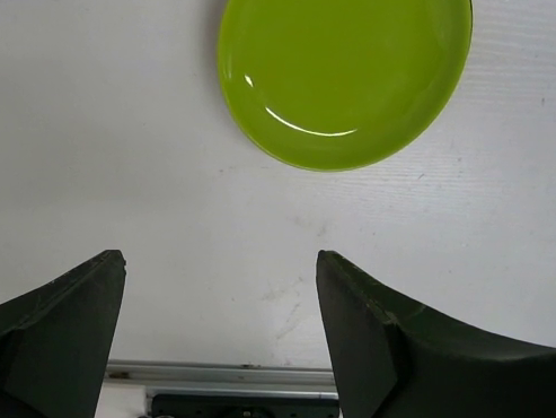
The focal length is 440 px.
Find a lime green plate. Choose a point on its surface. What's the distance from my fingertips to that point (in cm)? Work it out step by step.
Where the fingertips would meet: at (217, 259), depth ≈ 14.9 cm
Lime green plate: at (345, 35), depth ≈ 26.9 cm
Ahead = object depth − fingertip depth = 26.9 − 14.9 = 12.0 cm
Right of the fingertips ≈ 7.4 cm
Down from the fingertips ≈ -12.3 cm
Distance = √(ahead² + right² + down²) = √(12.0² + 7.4² + (-12.3)²) = 18.7 cm
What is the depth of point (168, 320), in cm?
40.4
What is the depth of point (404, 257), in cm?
36.8
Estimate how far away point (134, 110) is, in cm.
30.2
